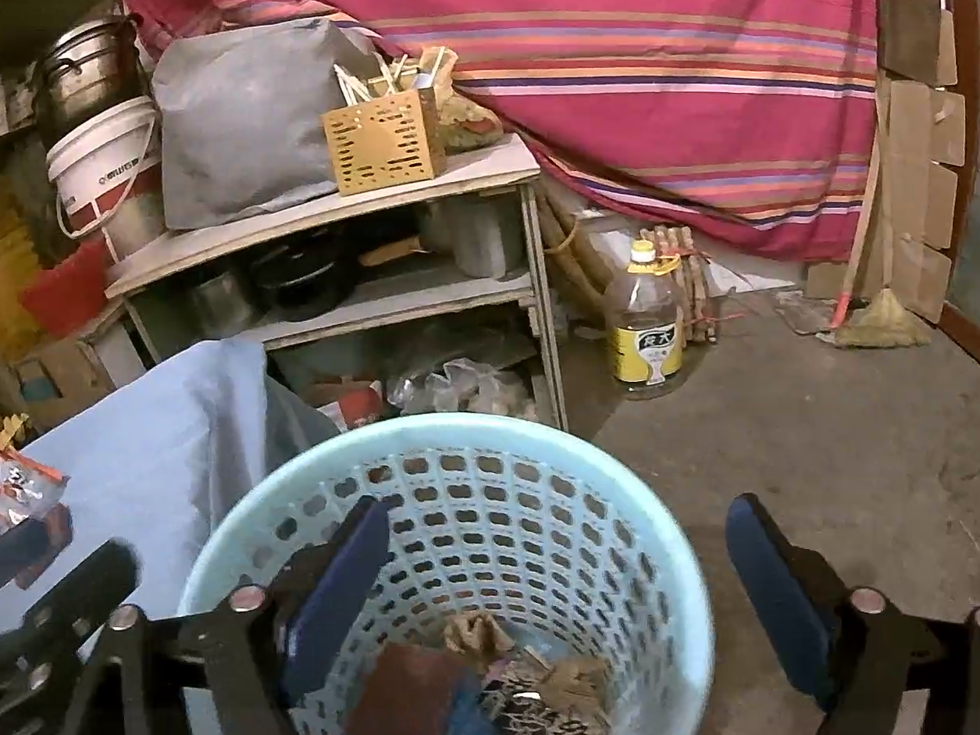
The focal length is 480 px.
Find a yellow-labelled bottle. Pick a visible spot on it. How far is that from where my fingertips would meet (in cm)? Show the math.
Where the fingertips would meet: at (555, 508), depth ~ 12.9 cm
Yellow-labelled bottle: at (641, 298), depth ~ 94.8 cm
Ahead = object depth - fingertip depth = 94.8 - 12.9 = 81.9 cm
Right of the fingertips ~ 17.8 cm
Down from the fingertips ~ -18.9 cm
Distance = sqrt(ahead**2 + right**2 + down**2) = sqrt(81.9**2 + 17.8**2 + (-18.9)**2) = 85.9 cm
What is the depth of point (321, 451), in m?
0.258
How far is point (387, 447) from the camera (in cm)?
27.5
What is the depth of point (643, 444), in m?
0.946
